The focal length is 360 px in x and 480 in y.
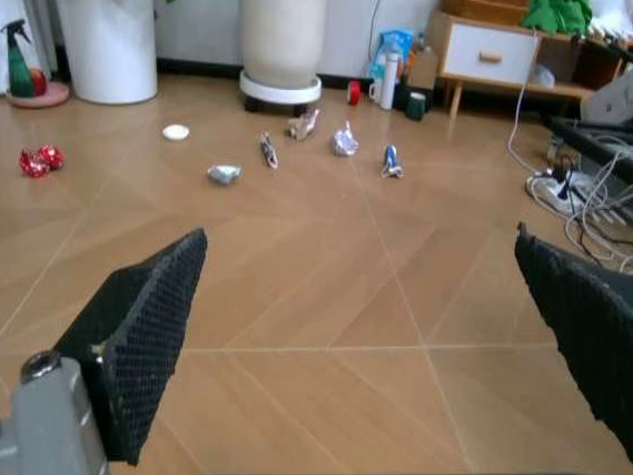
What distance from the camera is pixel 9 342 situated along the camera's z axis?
0.649 meters

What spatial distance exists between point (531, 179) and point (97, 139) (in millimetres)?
1652

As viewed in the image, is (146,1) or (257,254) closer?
(257,254)

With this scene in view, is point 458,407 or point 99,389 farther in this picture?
point 458,407

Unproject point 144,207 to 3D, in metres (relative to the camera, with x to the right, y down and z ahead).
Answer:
(-0.491, -0.064, 1.015)

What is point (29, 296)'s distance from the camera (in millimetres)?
731

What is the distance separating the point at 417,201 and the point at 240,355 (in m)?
0.771

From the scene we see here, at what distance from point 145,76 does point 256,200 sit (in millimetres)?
915

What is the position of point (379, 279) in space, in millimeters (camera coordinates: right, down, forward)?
(159, 79, 894)

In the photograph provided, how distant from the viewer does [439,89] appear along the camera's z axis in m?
2.169

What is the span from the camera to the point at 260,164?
129.8 centimetres

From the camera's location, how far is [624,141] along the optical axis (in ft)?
4.932

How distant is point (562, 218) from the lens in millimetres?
1237

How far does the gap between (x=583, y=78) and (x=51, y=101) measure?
285.8 centimetres

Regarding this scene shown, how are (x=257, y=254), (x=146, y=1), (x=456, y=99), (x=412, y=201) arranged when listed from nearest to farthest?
(x=257, y=254)
(x=412, y=201)
(x=146, y=1)
(x=456, y=99)

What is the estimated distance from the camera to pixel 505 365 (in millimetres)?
730

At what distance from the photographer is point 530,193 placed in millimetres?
1370

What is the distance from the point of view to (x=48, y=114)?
4.645 ft

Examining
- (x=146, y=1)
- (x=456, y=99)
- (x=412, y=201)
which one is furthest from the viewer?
(x=456, y=99)

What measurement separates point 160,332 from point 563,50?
2751 mm

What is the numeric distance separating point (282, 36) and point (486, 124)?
47.57 inches

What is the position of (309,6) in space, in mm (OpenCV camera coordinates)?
(-29, -740, 1509)

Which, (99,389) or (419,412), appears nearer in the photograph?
(99,389)
